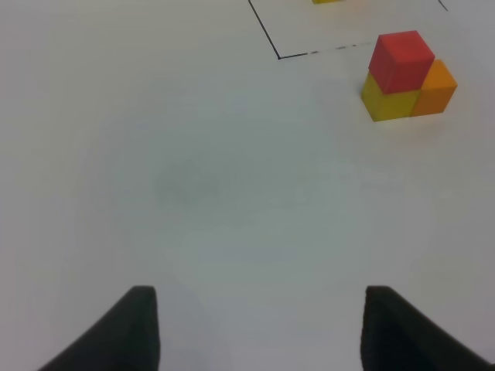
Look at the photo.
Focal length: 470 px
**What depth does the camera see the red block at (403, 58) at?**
42.1 centimeters

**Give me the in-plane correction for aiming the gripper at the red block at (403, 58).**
13.3 centimeters to the right, 1.7 centimeters up

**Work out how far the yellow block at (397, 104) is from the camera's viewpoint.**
46.0 centimeters

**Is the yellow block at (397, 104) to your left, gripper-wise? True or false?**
False

